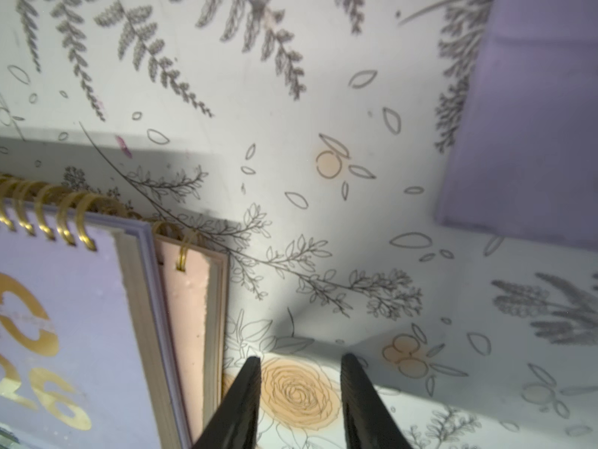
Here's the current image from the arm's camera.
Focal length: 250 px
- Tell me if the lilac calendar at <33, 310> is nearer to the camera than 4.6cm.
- Nope.
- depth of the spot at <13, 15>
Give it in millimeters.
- ~85mm.
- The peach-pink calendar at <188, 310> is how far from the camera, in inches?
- ~3.6in.
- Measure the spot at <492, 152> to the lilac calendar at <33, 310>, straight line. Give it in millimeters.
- ~161mm.
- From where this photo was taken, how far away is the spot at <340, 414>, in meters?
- ~0.105m.
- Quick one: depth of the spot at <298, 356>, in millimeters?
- ~100mm.
